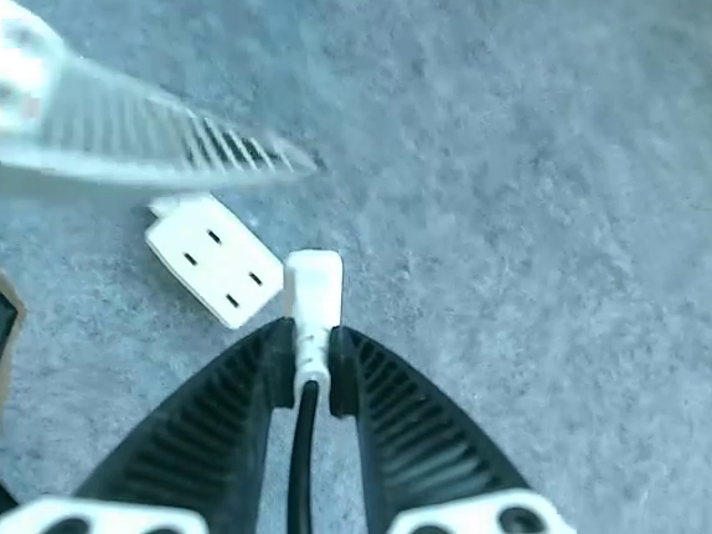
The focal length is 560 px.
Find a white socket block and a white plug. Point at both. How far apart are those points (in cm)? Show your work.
White socket block: at (216, 259), depth: about 20.6 cm
White plug: at (311, 288), depth: about 13.2 cm
Offset in the image plane: about 4.1 cm
Depth offset = 20.6 - 13.2 = 7.4 cm
Total distance = sqrt(offset in the image plane^2 + depth offset^2) = sqrt(4.1^2 + 7.4^2) = 8.5 cm
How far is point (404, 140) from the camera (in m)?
0.227
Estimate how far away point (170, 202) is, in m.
0.208
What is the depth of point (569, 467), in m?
0.237
